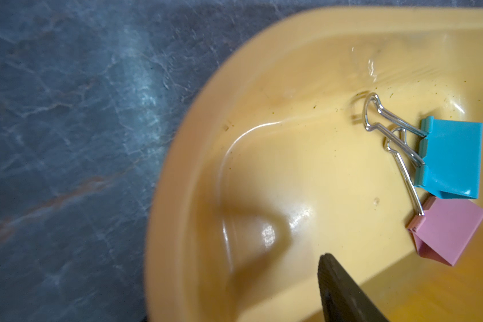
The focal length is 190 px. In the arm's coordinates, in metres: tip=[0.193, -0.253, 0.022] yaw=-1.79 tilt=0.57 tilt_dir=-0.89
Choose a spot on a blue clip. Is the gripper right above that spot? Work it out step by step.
Blue clip: at (449, 175)
Spot straight below the gripper: (257, 253)
Offset right in the picture ≈ 0.140 m
Offset up in the picture ≈ 0.034 m
Picture right, in the arm's axes = (cos(yaw), sin(yaw)) = (cos(-1.79), sin(-1.79)) = (-0.217, -0.976)
Picture up, in the arm's axes = (-sin(yaw), cos(yaw)) = (0.976, -0.217)
Move = offset right * picture right + offset up * picture up = 0.140 * (-0.217, -0.976) + 0.034 * (0.976, -0.217) = (0.003, -0.144) m
Target = tip + move = (0.193, -0.253) + (0.003, -0.144) = (0.196, -0.397) m
Length of the move = sqrt(0.003^2 + (-0.144)^2) = 0.144 m
Lined up (within 0.02 m)? 0.144 >= 0.02, so no
